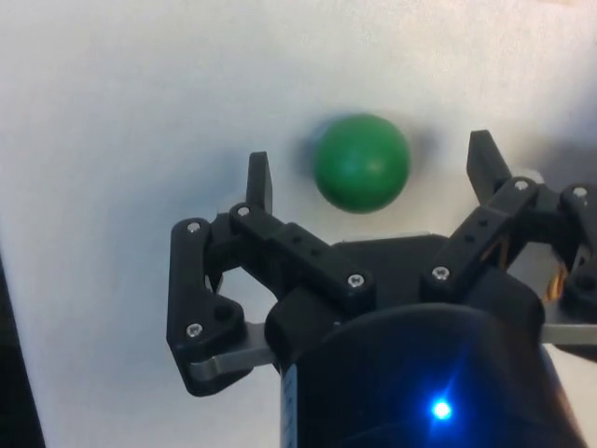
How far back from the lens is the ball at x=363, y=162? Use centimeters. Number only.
23.3
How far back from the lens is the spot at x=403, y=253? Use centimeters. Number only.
15.0
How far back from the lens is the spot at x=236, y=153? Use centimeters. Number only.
27.5
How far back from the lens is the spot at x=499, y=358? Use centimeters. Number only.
11.0
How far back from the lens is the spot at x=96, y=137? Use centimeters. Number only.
27.1
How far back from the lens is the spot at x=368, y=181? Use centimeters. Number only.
23.5
